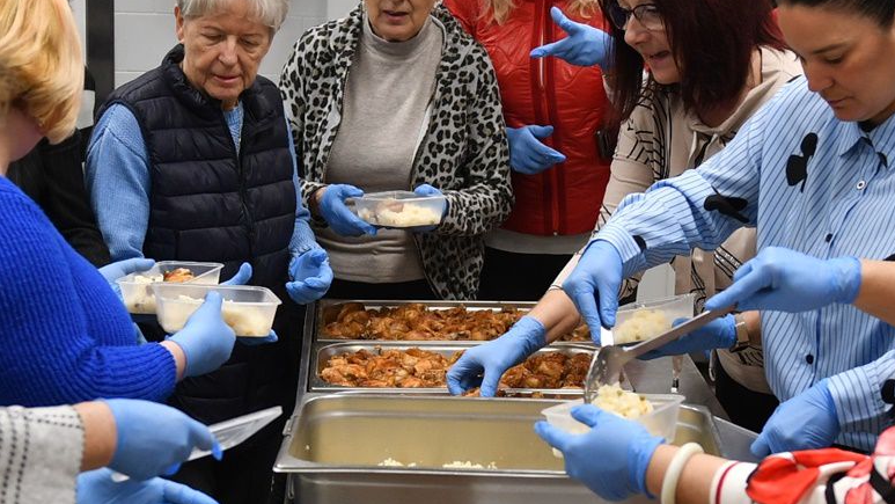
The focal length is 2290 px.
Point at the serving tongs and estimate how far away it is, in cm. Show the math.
Location: (635, 350)
Edge pixels: (586, 378), (718, 311)
Size in pixels = √((718 − 586)² + (378 − 311)²) = 148 px
True size ≈ 18.6 cm
Depth = focal length × true size ÷ size in pixels = 2290 × 18.6 ÷ 148 = 287.8 cm
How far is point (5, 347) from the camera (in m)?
2.458
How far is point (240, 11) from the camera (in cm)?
340.1
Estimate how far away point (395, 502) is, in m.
2.473
